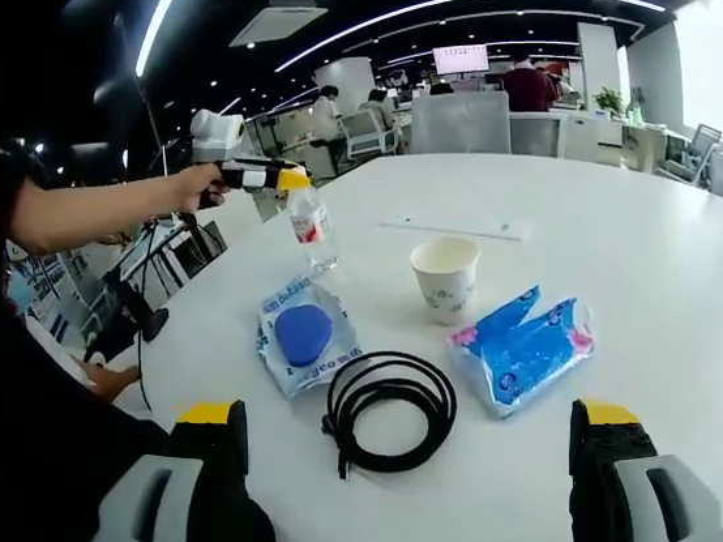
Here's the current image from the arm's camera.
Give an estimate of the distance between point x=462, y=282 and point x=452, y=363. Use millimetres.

87

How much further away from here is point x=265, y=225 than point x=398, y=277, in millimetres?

432

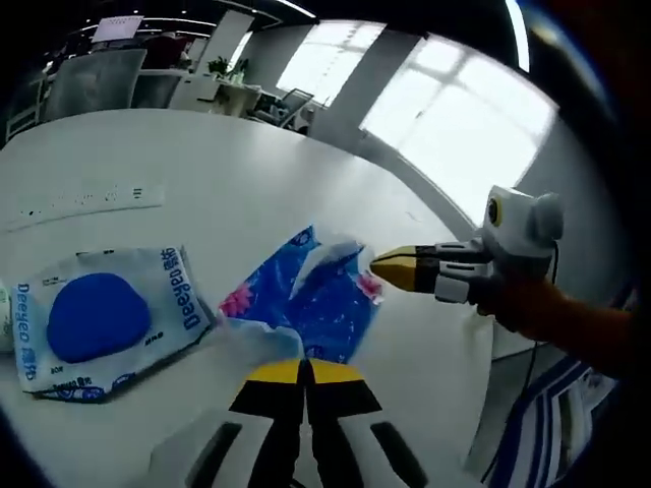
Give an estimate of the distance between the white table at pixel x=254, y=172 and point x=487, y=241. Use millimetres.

383

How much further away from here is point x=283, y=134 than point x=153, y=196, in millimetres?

412

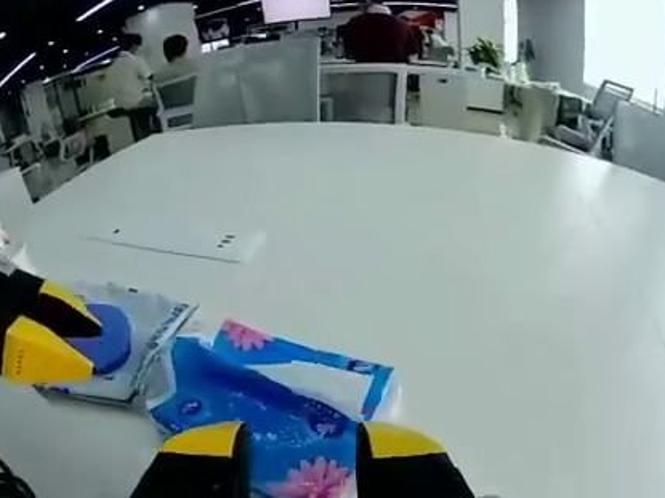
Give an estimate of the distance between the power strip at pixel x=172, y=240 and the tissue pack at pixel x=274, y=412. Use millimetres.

299

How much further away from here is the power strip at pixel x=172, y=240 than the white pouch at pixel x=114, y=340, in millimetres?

153

